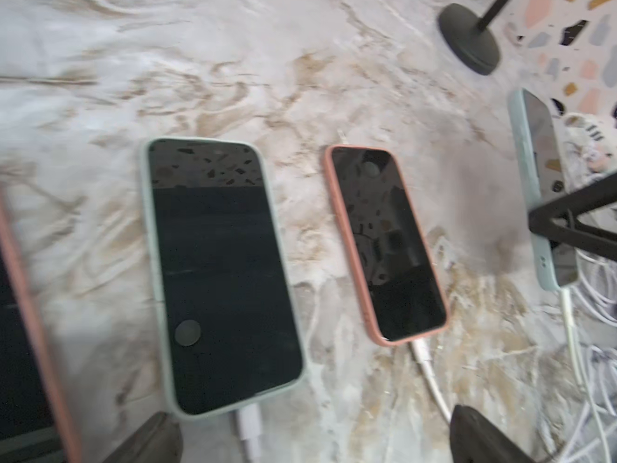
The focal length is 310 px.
The camera sees the surface at [206, 216] at a depth of one hundred eighty-one millimetres.
The direct distance between the surface at [567, 33] and the surface at [383, 213] works out to six hundred twenty-eight millimetres.
Comparing how far the surface at [256, 263] and the surface at [606, 301] are from the camera, the nearer is the surface at [256, 263].
The camera sees the surface at [157, 357] at a depth of one hundred fifty-three millimetres.
The real-world distance between the surface at [256, 263] and the surface at [184, 199] is approximately fifty-two millimetres.
